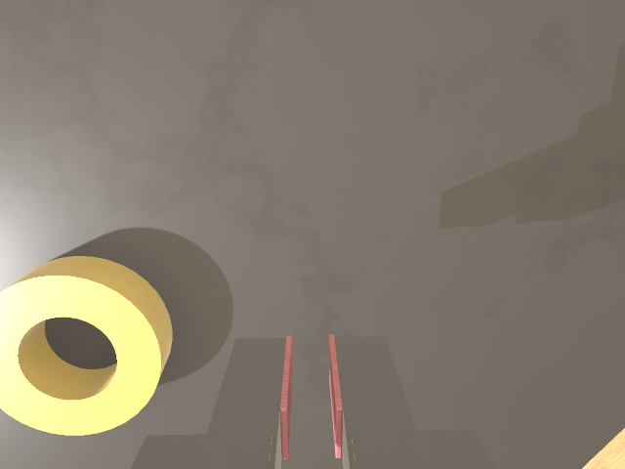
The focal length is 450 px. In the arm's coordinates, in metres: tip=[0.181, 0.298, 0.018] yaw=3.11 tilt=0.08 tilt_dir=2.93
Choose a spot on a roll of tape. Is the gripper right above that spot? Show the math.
Roll of tape: at (64, 385)
Where the gripper would land: (299, 283)
Offset right in the image ≈ -0.086 m
Offset up in the image ≈ -0.032 m
Image right, in the arm's axes = (cos(yaw), sin(yaw)) = (cos(3.11), sin(3.11)) = (-1.000, 0.032)
Image up, in the arm's axes = (-sin(yaw), cos(yaw)) = (-0.032, -1.000)
Move = offset right × image right + offset up × image up = -0.086 × (-1.000, 0.032) + (-0.032) × (-0.032, -1.000) = (0.087, 0.029) m
Goal = tip + move = (0.181, 0.298) + (0.087, 0.029) = (0.268, 0.327) m
Length of the move = √(0.087² + 0.029²) = 0.092 m
Lined up (within 0.02 m)? 0.092 ≥ 0.02, so no
